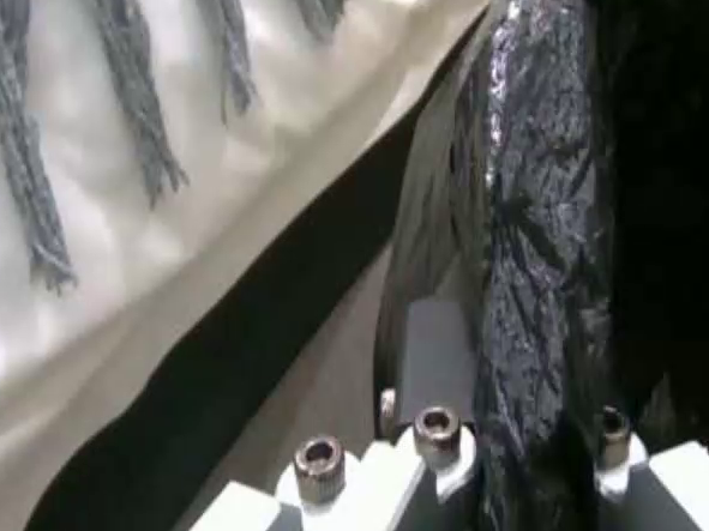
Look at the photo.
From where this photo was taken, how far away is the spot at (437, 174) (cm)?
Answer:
About 13.4cm.
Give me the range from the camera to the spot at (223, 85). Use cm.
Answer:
Roughly 29.1cm from the viewpoint.
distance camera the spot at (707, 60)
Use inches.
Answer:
Somewhere near 5.7in.
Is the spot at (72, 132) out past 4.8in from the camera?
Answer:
Yep.
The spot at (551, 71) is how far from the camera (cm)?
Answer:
That's 10.6cm.
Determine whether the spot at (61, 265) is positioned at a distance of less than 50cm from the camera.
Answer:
Yep.
